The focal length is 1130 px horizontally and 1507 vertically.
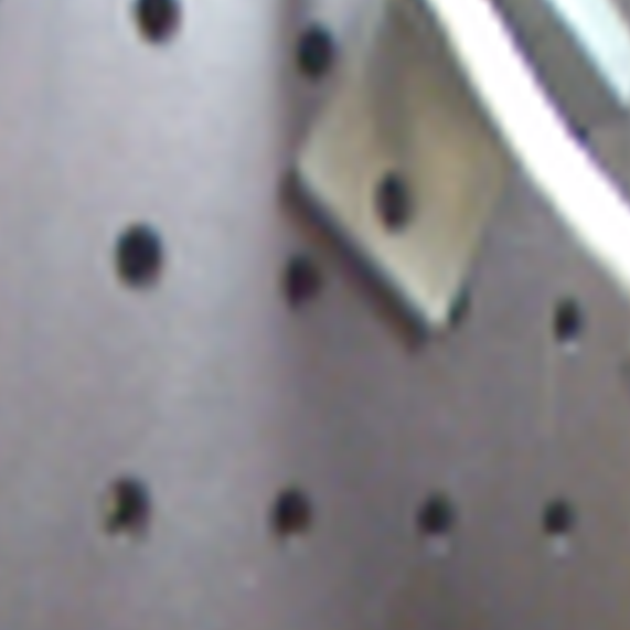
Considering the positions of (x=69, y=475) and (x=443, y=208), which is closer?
(x=69, y=475)

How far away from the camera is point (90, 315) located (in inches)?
5.03

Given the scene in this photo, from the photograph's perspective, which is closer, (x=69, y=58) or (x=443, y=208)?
(x=69, y=58)

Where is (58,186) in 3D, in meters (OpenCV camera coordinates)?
(-0.029, -0.011, 0.126)

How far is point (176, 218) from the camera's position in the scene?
133 mm

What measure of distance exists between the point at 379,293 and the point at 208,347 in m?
0.03

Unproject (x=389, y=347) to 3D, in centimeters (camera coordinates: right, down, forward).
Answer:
(1.0, 0.3, 14.8)

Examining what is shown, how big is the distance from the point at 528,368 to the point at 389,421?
24mm

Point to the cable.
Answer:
(496,58)

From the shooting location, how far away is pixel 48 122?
12.5cm

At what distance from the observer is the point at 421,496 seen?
0.493 feet

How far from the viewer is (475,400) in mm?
155

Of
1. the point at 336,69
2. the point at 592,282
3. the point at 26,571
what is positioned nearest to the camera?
the point at 26,571

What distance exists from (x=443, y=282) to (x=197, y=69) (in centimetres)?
3.9

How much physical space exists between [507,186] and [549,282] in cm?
1.3

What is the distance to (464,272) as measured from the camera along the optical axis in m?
0.15

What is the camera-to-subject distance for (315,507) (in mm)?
142

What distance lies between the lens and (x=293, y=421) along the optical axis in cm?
14.1
